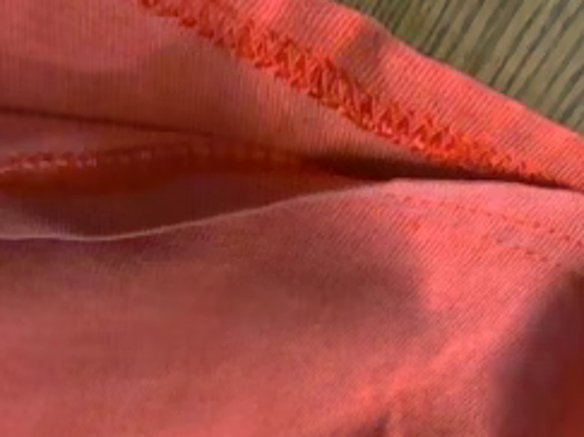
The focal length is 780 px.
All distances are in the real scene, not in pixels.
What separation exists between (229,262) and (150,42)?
3.9 centimetres

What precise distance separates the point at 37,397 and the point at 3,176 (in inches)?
2.01

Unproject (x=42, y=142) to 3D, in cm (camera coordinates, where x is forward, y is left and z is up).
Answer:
(12.9, 3.7, 1.1)

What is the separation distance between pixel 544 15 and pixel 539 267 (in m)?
0.04

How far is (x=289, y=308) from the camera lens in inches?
5.56

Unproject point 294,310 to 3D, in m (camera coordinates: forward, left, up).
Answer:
(0.141, -0.001, -0.017)

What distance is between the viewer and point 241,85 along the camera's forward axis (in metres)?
0.12

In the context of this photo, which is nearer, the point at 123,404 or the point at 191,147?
the point at 191,147

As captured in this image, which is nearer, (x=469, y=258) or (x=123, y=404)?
(x=469, y=258)

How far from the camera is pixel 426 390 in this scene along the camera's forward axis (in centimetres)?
14.8

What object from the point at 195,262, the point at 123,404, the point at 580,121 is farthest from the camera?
the point at 123,404

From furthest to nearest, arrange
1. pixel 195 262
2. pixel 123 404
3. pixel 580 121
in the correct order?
pixel 123 404
pixel 195 262
pixel 580 121

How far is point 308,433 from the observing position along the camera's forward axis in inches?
6.24

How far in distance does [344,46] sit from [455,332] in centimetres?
5.6

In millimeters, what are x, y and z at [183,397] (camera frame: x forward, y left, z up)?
(157, 20, -35)

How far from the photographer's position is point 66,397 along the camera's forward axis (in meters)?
0.16

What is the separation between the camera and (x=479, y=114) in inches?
4.56

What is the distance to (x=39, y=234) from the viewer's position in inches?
5.28

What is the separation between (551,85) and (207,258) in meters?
0.06

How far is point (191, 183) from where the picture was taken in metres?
0.13

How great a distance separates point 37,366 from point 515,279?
9.1 cm

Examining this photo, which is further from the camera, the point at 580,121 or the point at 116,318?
the point at 116,318

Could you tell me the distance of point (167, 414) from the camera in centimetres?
16.0
